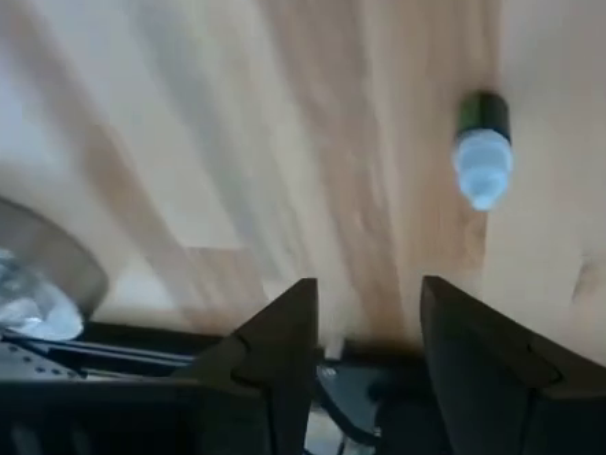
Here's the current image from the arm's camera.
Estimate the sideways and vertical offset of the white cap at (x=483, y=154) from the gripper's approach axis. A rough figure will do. 40 mm right / 26 mm up
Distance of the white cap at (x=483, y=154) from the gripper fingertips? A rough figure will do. About 70 mm
